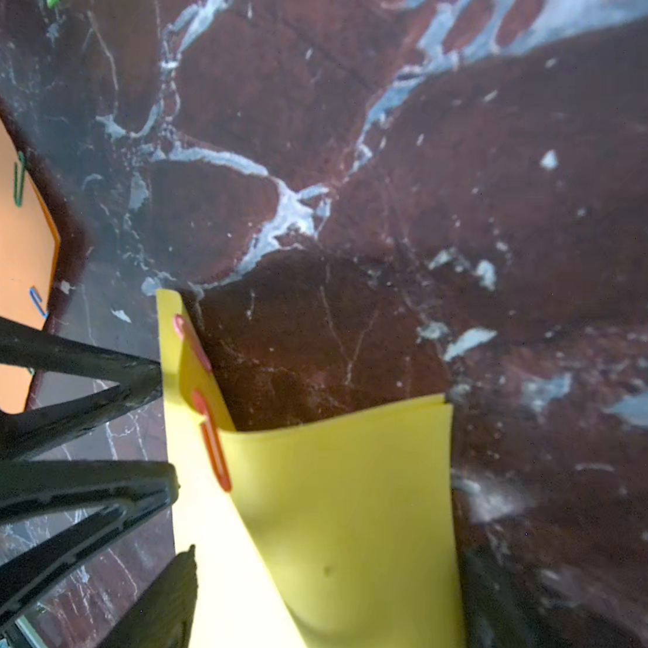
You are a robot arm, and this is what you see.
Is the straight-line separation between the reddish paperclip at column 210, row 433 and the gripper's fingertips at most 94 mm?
yes
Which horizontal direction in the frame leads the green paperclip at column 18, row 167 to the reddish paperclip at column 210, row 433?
right
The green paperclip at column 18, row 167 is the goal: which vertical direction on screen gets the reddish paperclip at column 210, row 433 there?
up
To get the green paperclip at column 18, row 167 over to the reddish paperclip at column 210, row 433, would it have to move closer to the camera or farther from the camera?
closer
